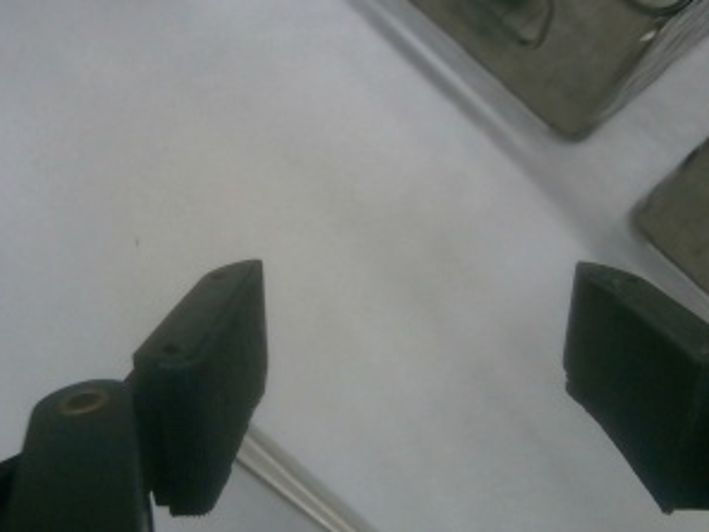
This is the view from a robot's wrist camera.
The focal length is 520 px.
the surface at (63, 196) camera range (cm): 23
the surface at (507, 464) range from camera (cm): 19
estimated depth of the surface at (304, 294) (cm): 21
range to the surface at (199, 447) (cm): 7
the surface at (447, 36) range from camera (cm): 24
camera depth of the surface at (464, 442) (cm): 19
